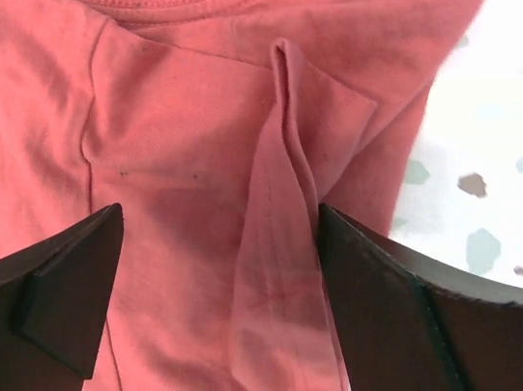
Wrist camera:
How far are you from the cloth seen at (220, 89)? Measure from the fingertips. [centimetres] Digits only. 4.8
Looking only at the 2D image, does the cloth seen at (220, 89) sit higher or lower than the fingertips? higher
